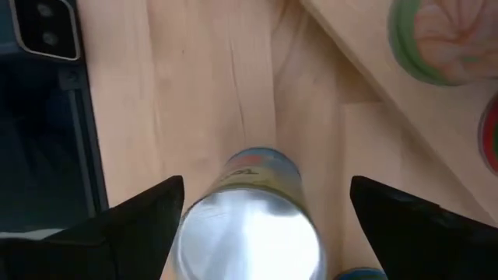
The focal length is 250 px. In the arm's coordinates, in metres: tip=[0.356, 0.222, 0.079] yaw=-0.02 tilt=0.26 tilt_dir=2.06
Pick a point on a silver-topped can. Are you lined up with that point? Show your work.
Silver-topped can: at (249, 232)
Going straight down, the gripper lands at: (271, 183)
Offset right in the picture: about -0.009 m
Offset up in the picture: about -0.020 m
Picture right, in the arm's axes = (cos(yaw), sin(yaw)) = (cos(-0.02), sin(-0.02)) = (1.000, -0.020)
Picture up, in the arm's axes = (-sin(yaw), cos(yaw)) = (0.020, 1.000)
Move = offset right * picture right + offset up * picture up = -0.009 * (1.000, -0.020) + (-0.020) * (0.020, 1.000) = (-0.009, -0.020) m
Target = tip + move = (0.356, 0.222) + (-0.009, -0.020) = (0.347, 0.202) m
Distance to move = sqrt((-0.009)^2 + (-0.020)^2) = 0.022 m
Lined up (within 0.02 m)? 0.022 >= 0.02, so no
